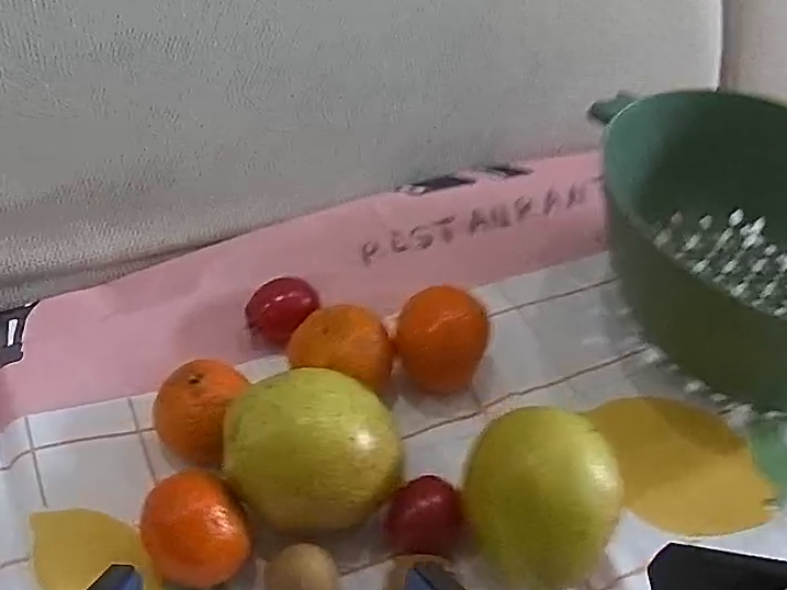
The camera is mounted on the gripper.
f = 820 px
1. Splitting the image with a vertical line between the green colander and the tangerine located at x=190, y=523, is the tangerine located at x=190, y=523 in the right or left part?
Left.
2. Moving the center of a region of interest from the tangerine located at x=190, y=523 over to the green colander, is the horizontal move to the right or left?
Right.
